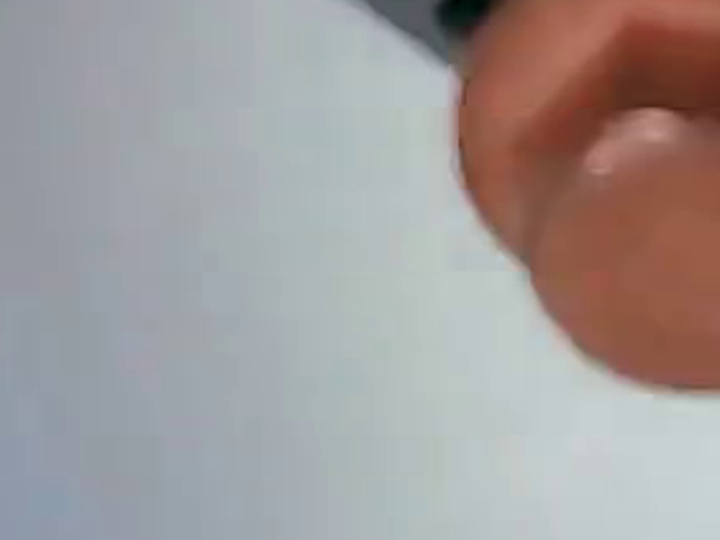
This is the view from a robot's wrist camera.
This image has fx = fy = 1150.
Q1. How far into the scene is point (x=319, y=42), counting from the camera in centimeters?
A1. 33.9 centimeters or so.

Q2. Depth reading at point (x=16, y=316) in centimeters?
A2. 34.1 centimeters, roughly.

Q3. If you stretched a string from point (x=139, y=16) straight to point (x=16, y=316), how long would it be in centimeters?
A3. My estimate is 9.6 centimeters.

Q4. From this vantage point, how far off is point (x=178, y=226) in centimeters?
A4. Approximately 33.6 centimeters.

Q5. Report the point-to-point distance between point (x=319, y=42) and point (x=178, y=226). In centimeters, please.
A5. Approximately 6.7 centimeters.

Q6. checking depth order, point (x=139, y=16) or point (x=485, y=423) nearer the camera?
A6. Pretty sure it's point (x=485, y=423).

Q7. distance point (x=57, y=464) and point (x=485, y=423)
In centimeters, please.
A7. My estimate is 12.1 centimeters.

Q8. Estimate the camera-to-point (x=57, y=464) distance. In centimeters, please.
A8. Roughly 32.3 centimeters from the viewpoint.

